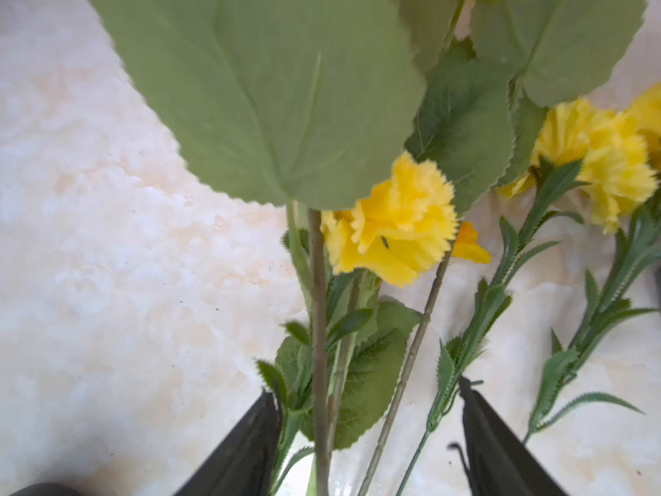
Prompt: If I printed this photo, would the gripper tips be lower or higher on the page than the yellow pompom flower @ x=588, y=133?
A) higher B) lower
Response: B) lower

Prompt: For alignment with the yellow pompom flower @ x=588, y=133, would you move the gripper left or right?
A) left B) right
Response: B) right

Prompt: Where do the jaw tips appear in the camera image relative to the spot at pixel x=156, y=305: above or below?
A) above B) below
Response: B) below

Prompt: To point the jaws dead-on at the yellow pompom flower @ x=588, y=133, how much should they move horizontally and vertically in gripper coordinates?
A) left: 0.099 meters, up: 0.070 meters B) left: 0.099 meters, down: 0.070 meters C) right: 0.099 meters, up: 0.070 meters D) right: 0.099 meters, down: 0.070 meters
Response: C) right: 0.099 meters, up: 0.070 meters

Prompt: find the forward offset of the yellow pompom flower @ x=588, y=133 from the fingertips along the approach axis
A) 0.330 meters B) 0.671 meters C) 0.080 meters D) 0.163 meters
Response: C) 0.080 meters

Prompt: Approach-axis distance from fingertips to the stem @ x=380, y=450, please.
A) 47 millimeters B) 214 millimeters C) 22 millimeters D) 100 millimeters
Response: A) 47 millimeters

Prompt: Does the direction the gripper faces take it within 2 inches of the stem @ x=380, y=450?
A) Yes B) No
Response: B) No

